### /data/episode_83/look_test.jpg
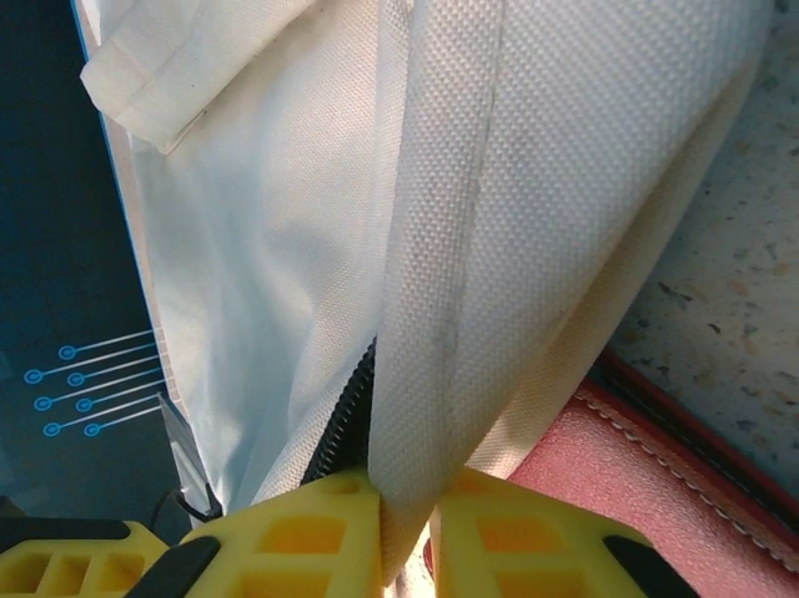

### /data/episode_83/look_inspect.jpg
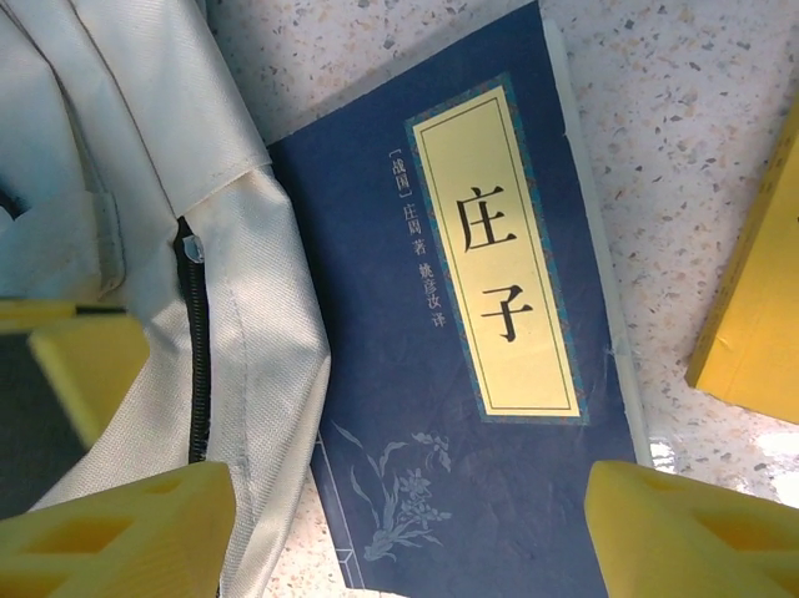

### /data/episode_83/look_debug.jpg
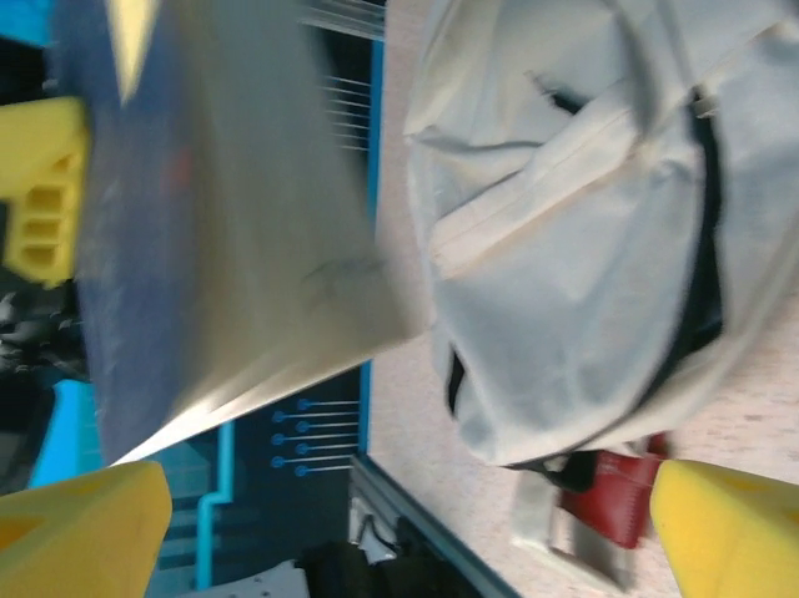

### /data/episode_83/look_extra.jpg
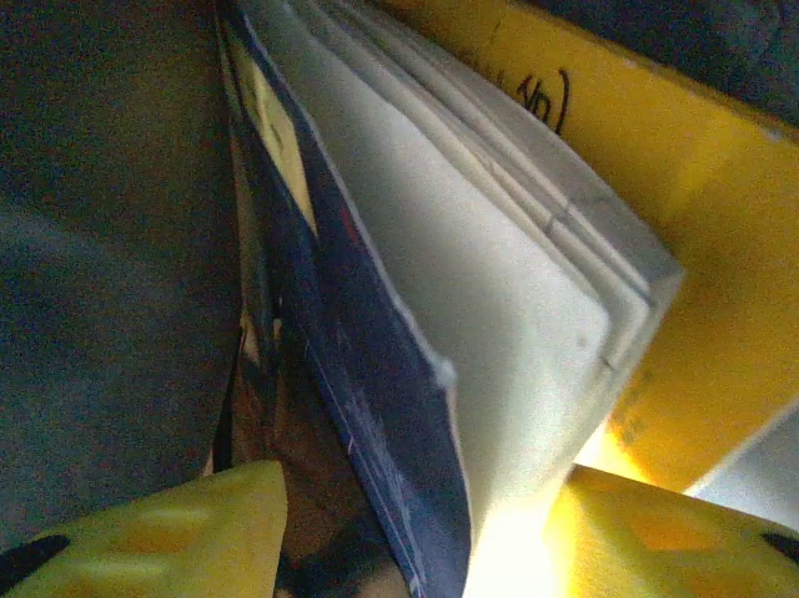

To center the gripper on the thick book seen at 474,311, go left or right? Right
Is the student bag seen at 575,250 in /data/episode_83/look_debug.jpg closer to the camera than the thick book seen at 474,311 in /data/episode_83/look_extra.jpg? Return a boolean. False
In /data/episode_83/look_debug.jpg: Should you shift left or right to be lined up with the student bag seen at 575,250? Right
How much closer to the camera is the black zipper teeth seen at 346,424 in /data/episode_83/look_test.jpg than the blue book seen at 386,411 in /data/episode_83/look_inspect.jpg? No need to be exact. 9 cm
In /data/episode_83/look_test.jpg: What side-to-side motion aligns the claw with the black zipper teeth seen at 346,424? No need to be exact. Left: 1 cm
